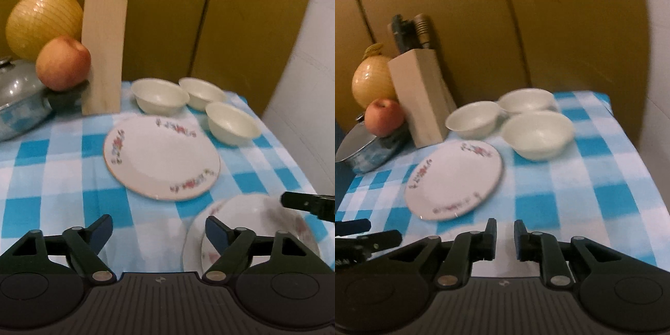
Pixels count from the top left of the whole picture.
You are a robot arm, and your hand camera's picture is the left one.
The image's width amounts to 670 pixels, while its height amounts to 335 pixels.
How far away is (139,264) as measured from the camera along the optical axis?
0.177 metres

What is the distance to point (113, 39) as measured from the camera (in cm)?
26.0

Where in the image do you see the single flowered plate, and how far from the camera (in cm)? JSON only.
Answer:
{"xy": [161, 160], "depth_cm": 27.8}

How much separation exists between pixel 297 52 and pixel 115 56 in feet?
2.024

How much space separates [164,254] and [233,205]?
10.8 cm

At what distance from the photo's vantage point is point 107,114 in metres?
0.337

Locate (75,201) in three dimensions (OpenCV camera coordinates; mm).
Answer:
(-109, 39, 208)

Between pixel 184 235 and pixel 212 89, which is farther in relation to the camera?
pixel 212 89

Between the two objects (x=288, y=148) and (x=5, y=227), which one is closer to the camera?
(x=5, y=227)

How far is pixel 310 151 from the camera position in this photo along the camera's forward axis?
20.37 inches

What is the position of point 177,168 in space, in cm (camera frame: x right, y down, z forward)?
(1.4, 0.2, 27.2)

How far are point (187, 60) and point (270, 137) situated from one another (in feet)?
0.960

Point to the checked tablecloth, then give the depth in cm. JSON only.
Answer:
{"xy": [32, 165], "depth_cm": 22.7}

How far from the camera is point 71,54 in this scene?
0.639ft

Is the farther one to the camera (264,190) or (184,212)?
(264,190)

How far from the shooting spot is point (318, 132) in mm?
476

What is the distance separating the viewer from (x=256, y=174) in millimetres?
313

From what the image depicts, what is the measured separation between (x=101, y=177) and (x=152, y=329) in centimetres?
22.2

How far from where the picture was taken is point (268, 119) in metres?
0.683
